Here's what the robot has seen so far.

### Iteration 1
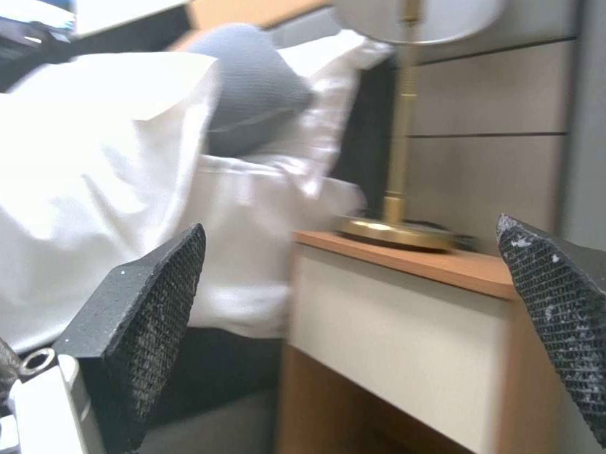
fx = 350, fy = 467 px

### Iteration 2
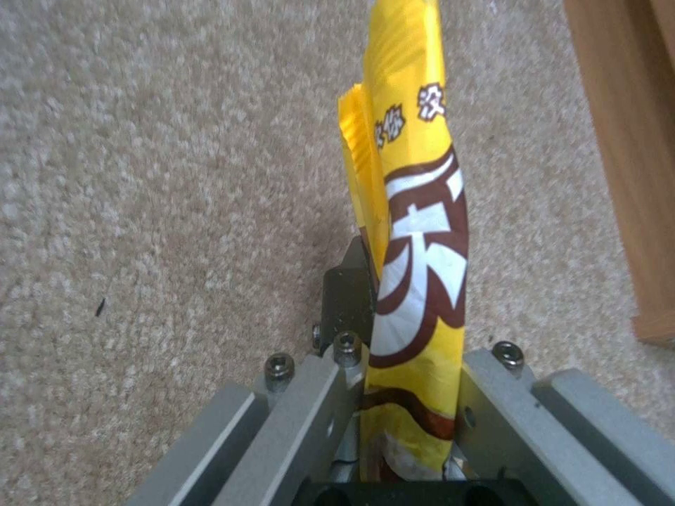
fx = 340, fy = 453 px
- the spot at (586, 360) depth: 212 mm
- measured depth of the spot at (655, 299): 237 mm
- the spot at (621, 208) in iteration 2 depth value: 257 mm
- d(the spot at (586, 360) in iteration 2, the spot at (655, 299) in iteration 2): 76 mm
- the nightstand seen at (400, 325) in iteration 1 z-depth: 527 mm
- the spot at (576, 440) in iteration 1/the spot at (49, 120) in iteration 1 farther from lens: the spot at (576, 440) in iteration 1
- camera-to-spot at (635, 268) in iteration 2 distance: 247 mm
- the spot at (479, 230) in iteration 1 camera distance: 737 mm
